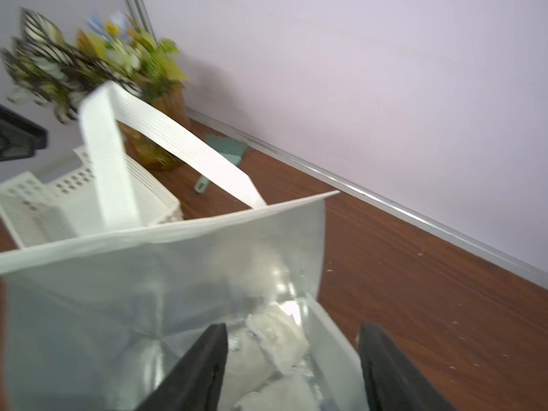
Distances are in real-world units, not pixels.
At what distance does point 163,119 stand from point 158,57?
0.349 m

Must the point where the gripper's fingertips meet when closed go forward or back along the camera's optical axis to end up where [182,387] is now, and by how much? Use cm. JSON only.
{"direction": "back", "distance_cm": 3.3}

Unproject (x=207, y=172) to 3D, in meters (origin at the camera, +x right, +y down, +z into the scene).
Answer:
(-0.058, -0.027, 0.204)

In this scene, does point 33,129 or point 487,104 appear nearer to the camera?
point 33,129

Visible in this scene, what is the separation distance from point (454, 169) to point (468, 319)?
0.249m

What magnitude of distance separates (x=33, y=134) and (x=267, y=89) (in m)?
0.441

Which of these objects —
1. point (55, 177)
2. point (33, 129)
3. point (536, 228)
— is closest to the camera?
point (33, 129)

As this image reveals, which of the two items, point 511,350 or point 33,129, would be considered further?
point 511,350

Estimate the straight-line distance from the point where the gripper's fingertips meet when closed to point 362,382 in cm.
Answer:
25.3

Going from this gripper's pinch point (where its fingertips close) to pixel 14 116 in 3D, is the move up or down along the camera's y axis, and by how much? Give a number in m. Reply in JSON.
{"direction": "up", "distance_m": 0.112}

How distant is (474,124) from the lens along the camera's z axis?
1.145 ft

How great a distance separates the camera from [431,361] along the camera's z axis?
1.160 feet

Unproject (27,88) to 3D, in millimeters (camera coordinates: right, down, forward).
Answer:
(-358, -158, 348)

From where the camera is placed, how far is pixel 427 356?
359mm

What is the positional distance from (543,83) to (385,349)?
41.5cm

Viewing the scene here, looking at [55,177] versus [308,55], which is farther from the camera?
[55,177]

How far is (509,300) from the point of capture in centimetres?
40.8

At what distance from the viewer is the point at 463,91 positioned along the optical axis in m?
0.333

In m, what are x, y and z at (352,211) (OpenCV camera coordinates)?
(0.189, 0.013, 0.545)

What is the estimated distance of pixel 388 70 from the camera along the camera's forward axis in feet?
1.215

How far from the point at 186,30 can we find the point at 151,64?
0.204 m

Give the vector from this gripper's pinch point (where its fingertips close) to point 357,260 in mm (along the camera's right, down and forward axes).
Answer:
(168, 53, 371)

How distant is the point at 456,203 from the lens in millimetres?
448

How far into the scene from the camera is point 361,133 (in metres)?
0.472

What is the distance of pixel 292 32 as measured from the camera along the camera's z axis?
421mm

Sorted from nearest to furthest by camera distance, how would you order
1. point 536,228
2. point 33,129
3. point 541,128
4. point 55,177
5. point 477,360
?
point 33,129, point 541,128, point 477,360, point 536,228, point 55,177

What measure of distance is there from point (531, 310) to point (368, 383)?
543 millimetres
